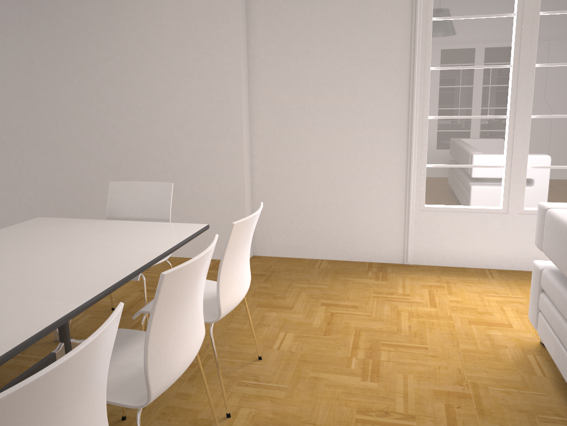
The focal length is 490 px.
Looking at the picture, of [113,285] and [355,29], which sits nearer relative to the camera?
[113,285]

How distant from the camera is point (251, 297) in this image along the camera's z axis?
3719 millimetres

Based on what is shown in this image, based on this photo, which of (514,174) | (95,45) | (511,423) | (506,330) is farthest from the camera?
(95,45)

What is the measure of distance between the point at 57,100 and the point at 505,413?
4464 mm

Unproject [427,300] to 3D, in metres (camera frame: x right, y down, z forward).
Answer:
(1.06, 0.72, 3.60)

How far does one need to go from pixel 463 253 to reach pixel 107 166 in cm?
339

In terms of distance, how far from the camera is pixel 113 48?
4476 mm

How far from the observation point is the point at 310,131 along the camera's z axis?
14.4 feet

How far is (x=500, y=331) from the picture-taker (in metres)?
3.10

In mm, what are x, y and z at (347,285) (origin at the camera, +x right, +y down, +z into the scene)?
(513, 662, 3935)

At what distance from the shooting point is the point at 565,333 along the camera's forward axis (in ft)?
7.69

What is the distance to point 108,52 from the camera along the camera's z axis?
4495 millimetres

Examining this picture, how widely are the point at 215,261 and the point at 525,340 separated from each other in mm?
2667

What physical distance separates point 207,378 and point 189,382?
0.32 ft

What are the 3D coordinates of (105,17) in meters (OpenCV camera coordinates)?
(-1.61, -1.67, 4.43)

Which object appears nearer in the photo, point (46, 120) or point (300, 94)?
point (300, 94)

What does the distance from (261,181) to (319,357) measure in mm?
2112

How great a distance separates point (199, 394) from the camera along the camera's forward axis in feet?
8.14

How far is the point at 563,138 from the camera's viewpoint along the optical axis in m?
3.98

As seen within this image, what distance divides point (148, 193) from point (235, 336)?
1123 mm

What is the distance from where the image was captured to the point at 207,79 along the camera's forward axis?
170 inches

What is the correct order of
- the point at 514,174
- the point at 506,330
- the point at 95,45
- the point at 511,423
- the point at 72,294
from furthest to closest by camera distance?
the point at 95,45 → the point at 514,174 → the point at 506,330 → the point at 511,423 → the point at 72,294

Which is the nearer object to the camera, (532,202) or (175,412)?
(175,412)
